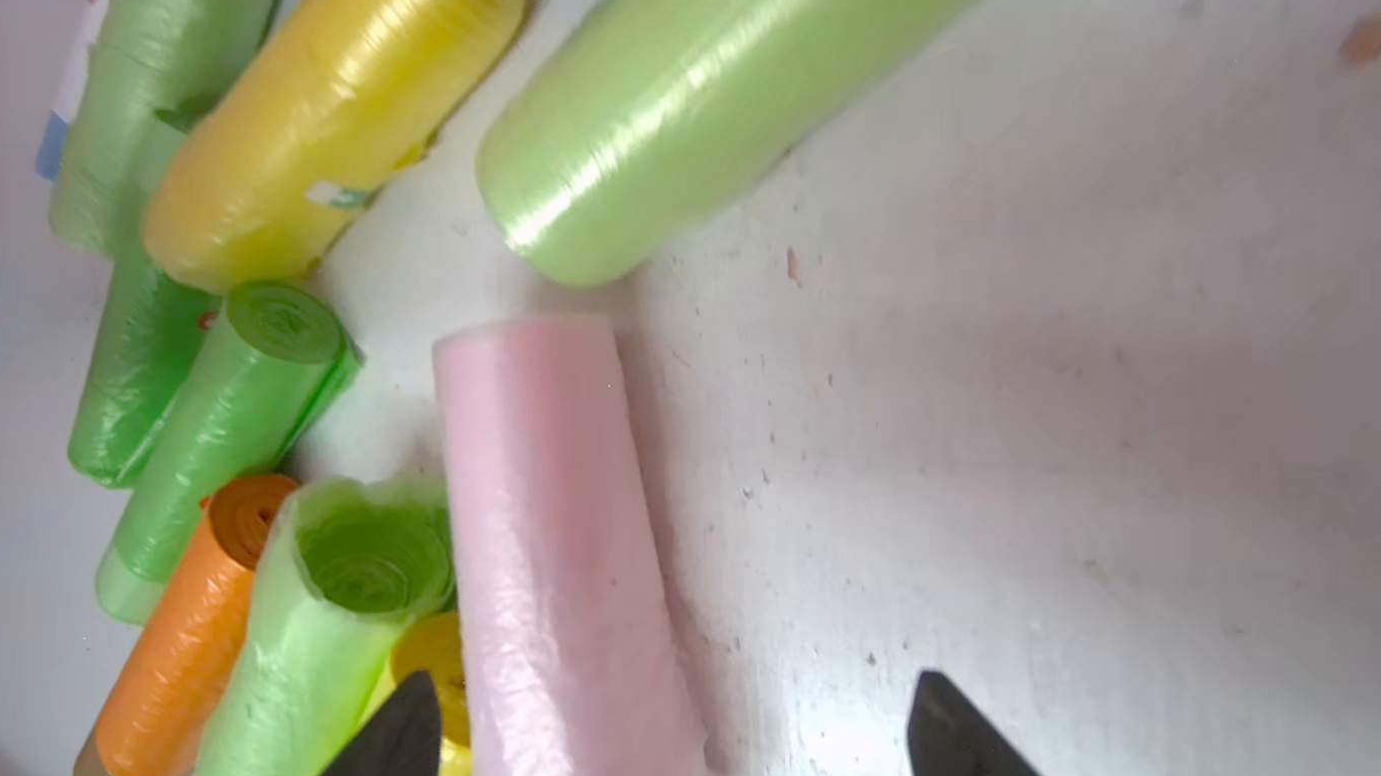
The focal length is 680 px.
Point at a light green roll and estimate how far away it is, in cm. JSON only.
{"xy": [276, 365], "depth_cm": 23.6}
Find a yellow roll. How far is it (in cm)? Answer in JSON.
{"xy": [404, 25], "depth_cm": 19.9}
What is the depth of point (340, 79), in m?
0.21
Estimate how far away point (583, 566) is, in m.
0.17
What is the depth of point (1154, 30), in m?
0.14
